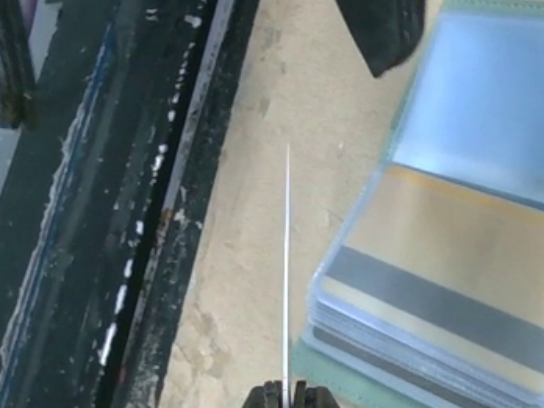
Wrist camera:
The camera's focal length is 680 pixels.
Identify whichever of pixel [128, 49] and pixel [419, 394] lies farther from the camera. Tell me briefly. The farther one is pixel [128, 49].
How far from the camera would you say pixel [447, 139] is? (Unit: mm) Roughly is fine. Tell me briefly. Depth: 246 millimetres.
Depth-wise, pixel [27, 308] or pixel [402, 255]: which comes first? Tell me briefly. Pixel [402, 255], it seems.
Report the depth value at pixel [41, 369]. (Unit: mm) Roughly is fine. Tell me briefly. I'd say 330 millimetres.
What's the straight distance from pixel [447, 139] over to pixel [402, 255]? (Unit: mm) Roughly is fine. Tell me briefly. Approximately 47 millimetres.
